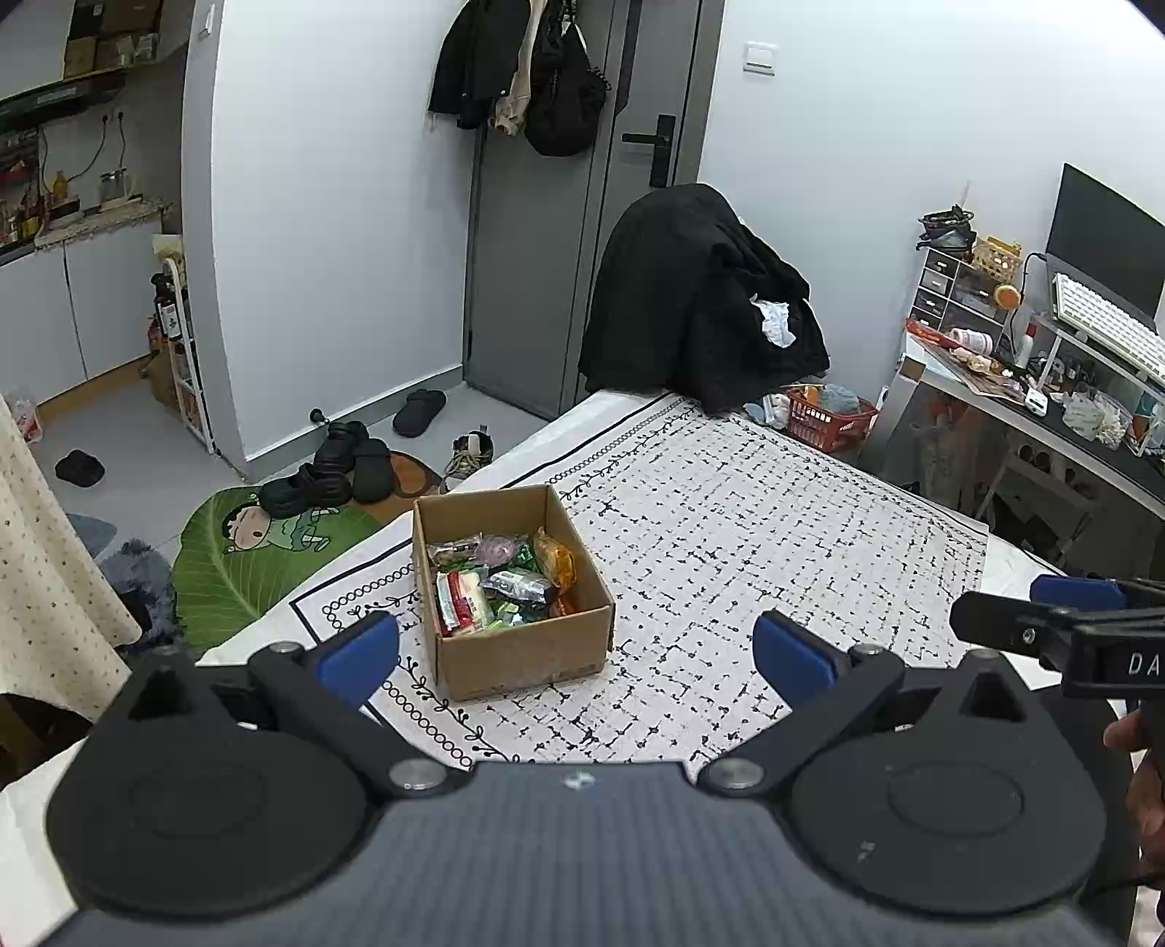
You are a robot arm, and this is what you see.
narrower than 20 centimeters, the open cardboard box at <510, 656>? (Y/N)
Y
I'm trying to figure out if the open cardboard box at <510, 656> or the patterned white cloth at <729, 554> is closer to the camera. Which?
the open cardboard box
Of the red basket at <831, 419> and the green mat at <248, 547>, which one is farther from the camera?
the green mat
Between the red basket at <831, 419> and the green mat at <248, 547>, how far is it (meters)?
1.289 meters
